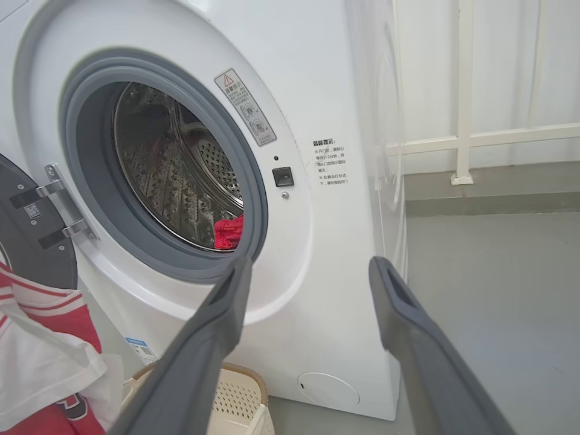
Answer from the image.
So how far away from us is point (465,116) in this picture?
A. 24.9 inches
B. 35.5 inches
B. 35.5 inches
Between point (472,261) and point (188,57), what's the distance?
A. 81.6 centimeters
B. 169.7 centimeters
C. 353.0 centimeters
A. 81.6 centimeters
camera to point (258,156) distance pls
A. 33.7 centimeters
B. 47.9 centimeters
A. 33.7 centimeters
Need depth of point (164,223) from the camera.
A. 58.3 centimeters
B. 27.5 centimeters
A. 58.3 centimeters
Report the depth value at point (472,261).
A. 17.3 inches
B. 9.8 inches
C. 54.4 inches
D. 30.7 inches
D. 30.7 inches
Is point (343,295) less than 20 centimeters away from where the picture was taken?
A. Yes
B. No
B. No
